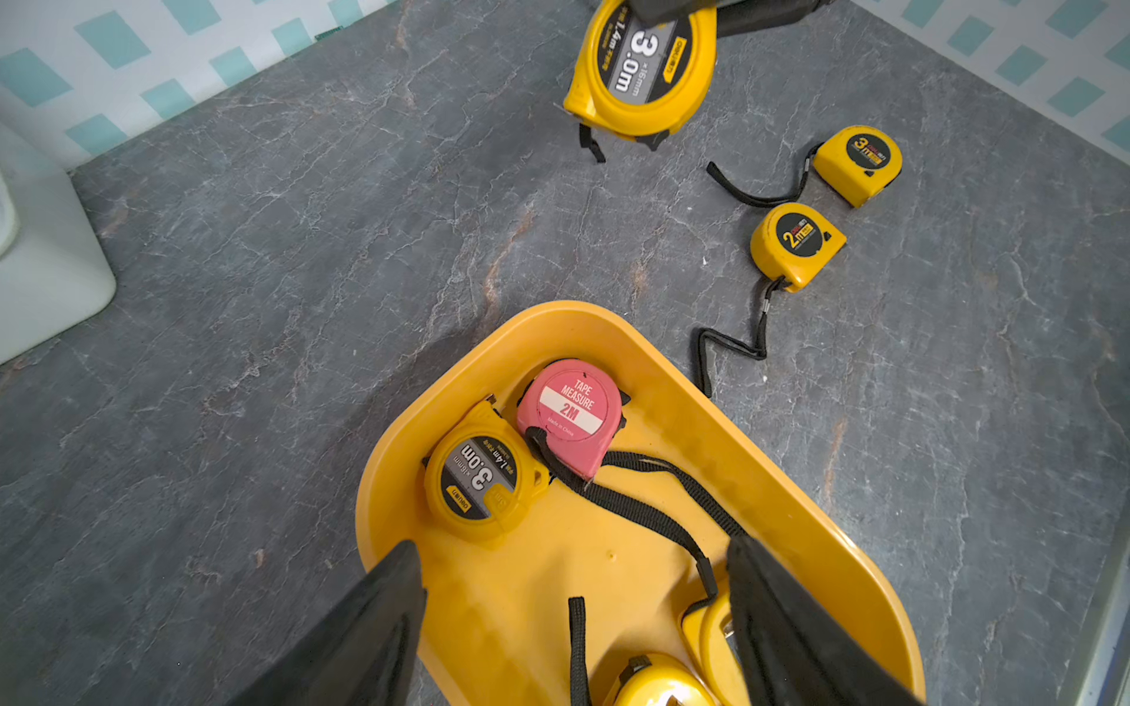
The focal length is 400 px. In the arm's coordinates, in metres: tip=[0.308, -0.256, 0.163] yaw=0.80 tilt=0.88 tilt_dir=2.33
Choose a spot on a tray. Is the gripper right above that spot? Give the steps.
Tray: at (496, 619)
Where the gripper would land: (560, 542)
Error right in the picture ~ -0.034 m
Error up in the picture ~ -0.035 m
Picture right, in the arm's axes = (cos(yaw), sin(yaw)) = (cos(0.80), sin(0.80)) = (0.697, 0.717)
Picture up, in the arm's axes = (-sin(yaw), cos(yaw)) = (-0.717, 0.697)
Move = error right * picture right + error up * picture up = -0.034 * (0.697, 0.717) + (-0.035) * (-0.717, 0.697) = (0.001, -0.049) m
Target = tip + move = (0.308, -0.256) + (0.001, -0.049) = (0.309, -0.305) m
Length of the move = sqrt(0.001**2 + (-0.049)**2) = 0.049 m
Lined up (within 0.02 m)? 0.049 >= 0.02, so no
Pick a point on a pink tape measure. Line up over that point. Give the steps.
Pink tape measure: at (571, 403)
Where the gripper would land: (560, 542)
Error right in the picture ~ 0.005 m
Error up in the picture ~ 0.071 m
Picture right, in the arm's axes = (cos(yaw), sin(yaw)) = (cos(0.80), sin(0.80)) = (0.697, 0.717)
Picture up, in the arm's axes = (-sin(yaw), cos(yaw)) = (-0.717, 0.697)
Move = error right * picture right + error up * picture up = 0.005 * (0.697, 0.717) + 0.071 * (-0.717, 0.697) = (-0.047, 0.053) m
Target = tip + move = (0.308, -0.256) + (-0.047, 0.053) = (0.261, -0.203) m
Length of the move = sqrt((-0.047)**2 + 0.053**2) = 0.071 m
Lined up before moving (within 0.02 m)? 0.071 >= 0.02, so no
